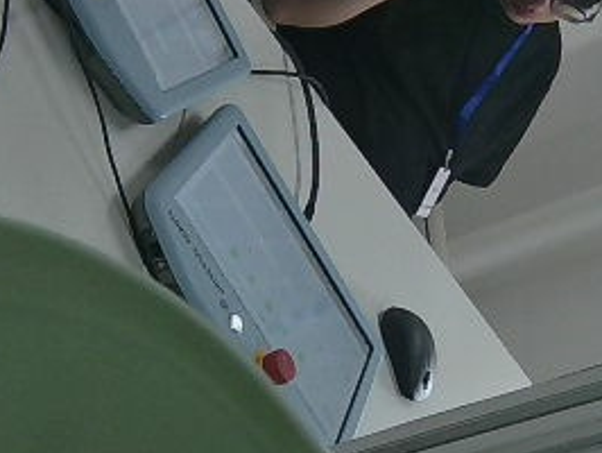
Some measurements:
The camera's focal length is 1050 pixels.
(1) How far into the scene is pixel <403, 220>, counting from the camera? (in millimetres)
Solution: 1344mm
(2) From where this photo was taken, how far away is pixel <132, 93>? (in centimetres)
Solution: 84.3cm
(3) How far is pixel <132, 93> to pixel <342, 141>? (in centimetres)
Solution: 44.1cm
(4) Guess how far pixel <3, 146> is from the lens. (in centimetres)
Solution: 73.8cm
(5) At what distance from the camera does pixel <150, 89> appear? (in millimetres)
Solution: 856mm
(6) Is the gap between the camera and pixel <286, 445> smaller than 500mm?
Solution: Yes
